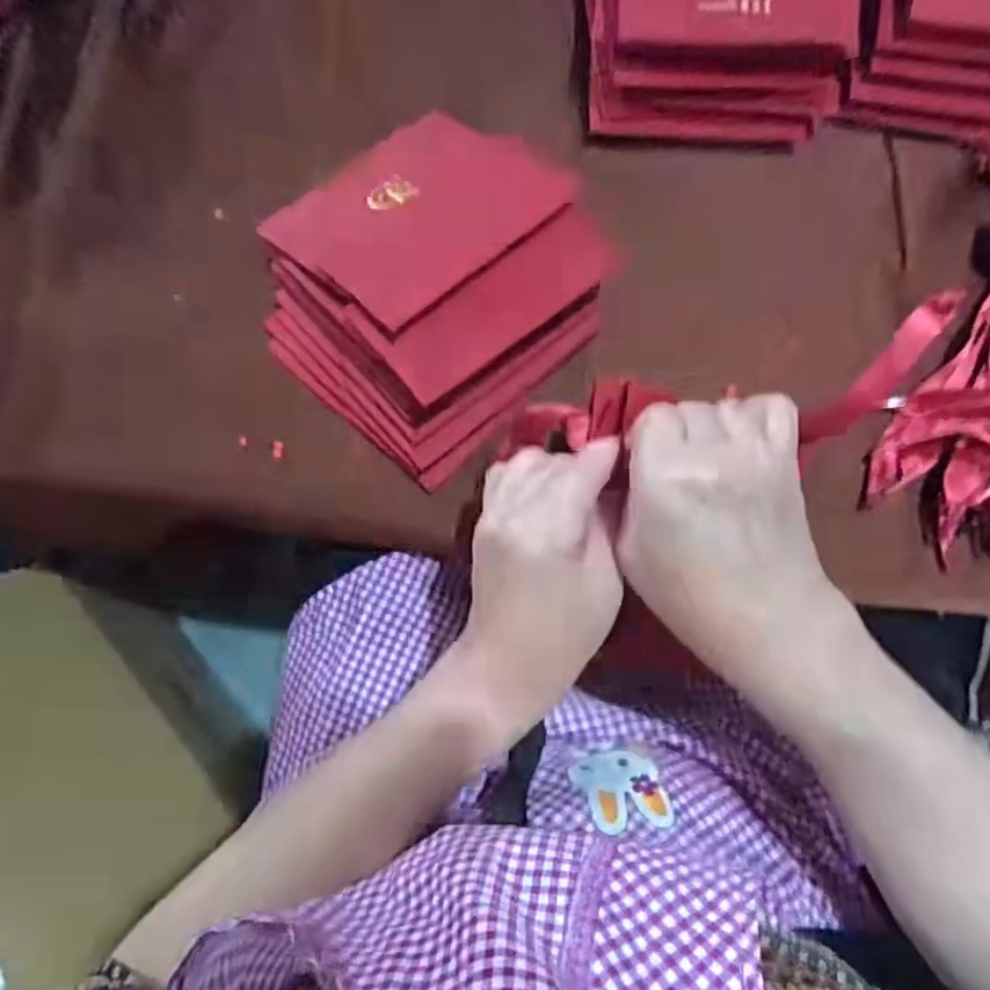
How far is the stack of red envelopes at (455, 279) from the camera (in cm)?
42.5
